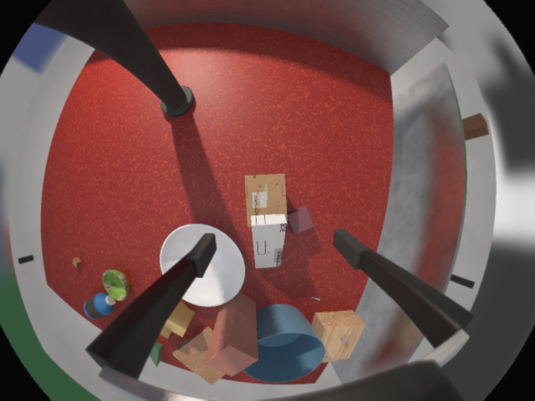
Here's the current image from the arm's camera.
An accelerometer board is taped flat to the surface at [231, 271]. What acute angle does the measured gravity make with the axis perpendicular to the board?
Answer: approx. 31 deg
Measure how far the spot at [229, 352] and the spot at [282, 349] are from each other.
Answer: approx. 28 centimetres
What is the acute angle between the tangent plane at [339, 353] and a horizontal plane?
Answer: approx. 0 deg
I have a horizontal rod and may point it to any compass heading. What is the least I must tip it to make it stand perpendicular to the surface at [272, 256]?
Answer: approx. 47 deg
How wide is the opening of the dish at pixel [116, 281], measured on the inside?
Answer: approx. 9 centimetres
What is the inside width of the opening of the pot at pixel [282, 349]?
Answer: approx. 18 centimetres
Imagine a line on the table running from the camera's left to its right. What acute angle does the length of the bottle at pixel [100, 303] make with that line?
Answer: approx. 30 deg
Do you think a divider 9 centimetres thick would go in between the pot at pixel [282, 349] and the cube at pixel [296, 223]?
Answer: yep
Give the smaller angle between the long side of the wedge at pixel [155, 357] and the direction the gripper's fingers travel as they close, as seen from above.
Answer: approx. 67 deg
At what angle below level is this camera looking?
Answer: approx. 85 deg
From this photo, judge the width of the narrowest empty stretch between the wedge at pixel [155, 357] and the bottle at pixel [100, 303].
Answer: approx. 15 centimetres
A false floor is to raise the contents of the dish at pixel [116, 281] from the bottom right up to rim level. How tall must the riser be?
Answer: approx. 4 centimetres
